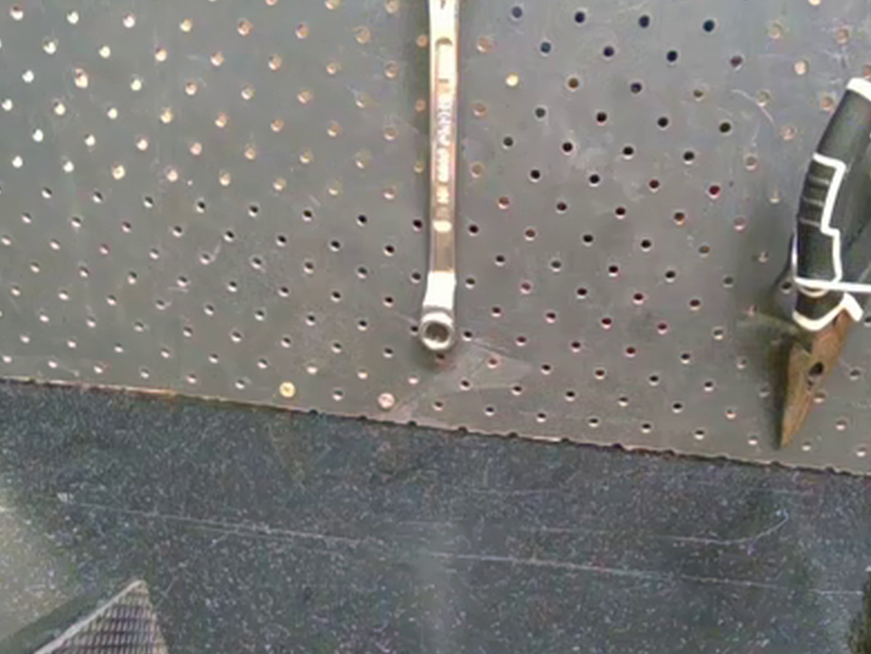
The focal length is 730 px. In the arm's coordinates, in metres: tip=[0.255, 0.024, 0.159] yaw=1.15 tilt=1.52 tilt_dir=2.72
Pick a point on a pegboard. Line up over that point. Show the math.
Pegboard: at (128, 171)
Going straight down, the gripper lands: below the picture
Offset right in the picture ≈ -0.187 m
Offset up in the picture ≈ 0.262 m
Picture right, in the arm's axes = (cos(yaw), sin(yaw)) = (cos(1.15), sin(1.15)) = (0.408, 0.913)
Picture up, in the arm's axes = (-sin(yaw), cos(yaw)) = (-0.913, 0.408)
Move = offset right × picture right + offset up × picture up = -0.187 × (0.408, 0.913) + 0.262 × (-0.913, 0.408) = (-0.316, -0.064) m
New position = tip + move = (0.255, 0.024) + (-0.316, -0.064) = (-0.061, -0.040) m
Distance to move = √((-0.316)² + (-0.064)²) = 0.322 m
Lined up before the move (within 0.02 m)? 0.322 ≥ 0.02, so no
